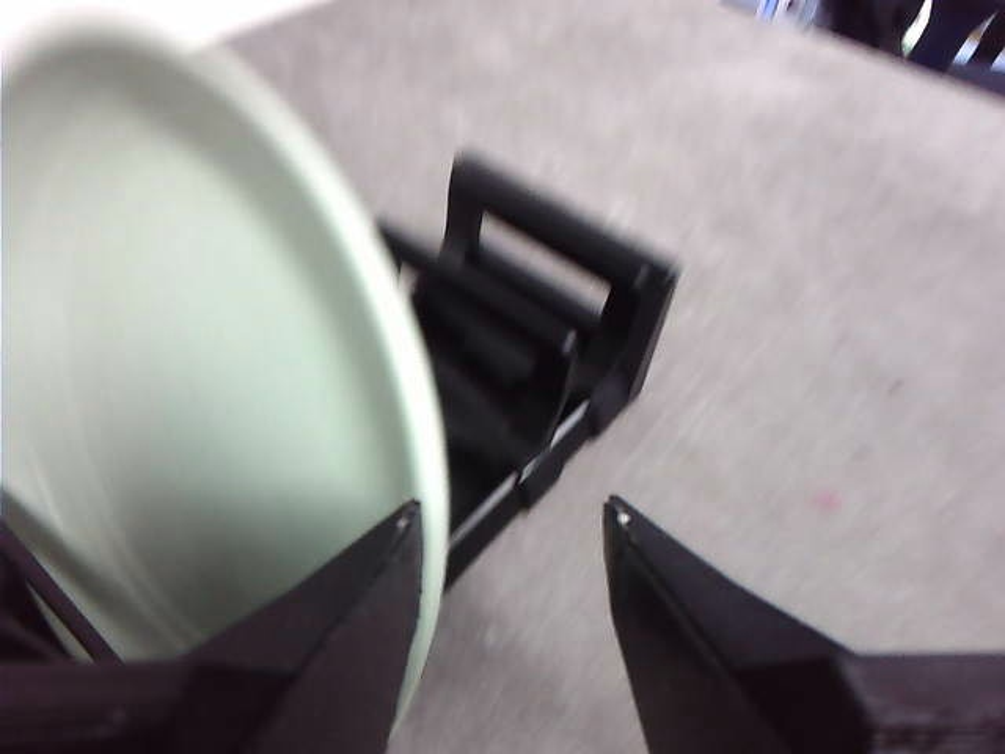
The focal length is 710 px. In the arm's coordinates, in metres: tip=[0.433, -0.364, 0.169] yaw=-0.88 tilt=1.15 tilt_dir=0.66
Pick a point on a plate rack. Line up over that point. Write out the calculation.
Plate rack: pixel (550, 360)
Going straight down, the gripper lands: below the picture
Error right in the picture ≈ 0.018 m
Error up in the picture ≈ 0.120 m
Picture right, in the arm's axes = (cos(yaw), sin(yaw)) = (cos(-0.88), sin(-0.88)) = (0.637, -0.771)
Picture up, in the arm's axes = (-sin(yaw), cos(yaw)) = (0.771, 0.637)
Move = error right × picture right + error up × picture up = 0.018 × (0.637, -0.771) + 0.120 × (0.771, 0.637) = (0.104, 0.063) m
Target = tip + move = (0.433, -0.364) + (0.104, 0.063) = (0.537, -0.301) m
Distance to move = √(0.104² + 0.063²) = 0.122 m
Lined up before moving (within 0.02 m)? 0.122 ≥ 0.02, so no
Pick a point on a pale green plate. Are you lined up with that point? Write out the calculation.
Pale green plate: pixel (189, 360)
Going straight down, the gripper lands: below the picture
Error right in the picture ≈ -0.089 m
Error up in the picture ≈ 0.070 m
Picture right, in the arm's axes = (cos(yaw), sin(yaw)) = (cos(-0.88), sin(-0.88)) = (0.637, -0.771)
Picture up, in the arm's axes = (-sin(yaw), cos(yaw)) = (0.771, 0.637)
Move = error right × picture right + error up × picture up = -0.089 × (0.637, -0.771) + 0.070 × (0.771, 0.637) = (-0.003, 0.113) m
Target = tip + move = (0.433, -0.364) + (-0.003, 0.113) = (0.430, -0.251) m
Distance to move = √((-0.003)² + 0.113²) = 0.113 m
Lined up (within 0.02 m)? 0.113 ≥ 0.02, so no
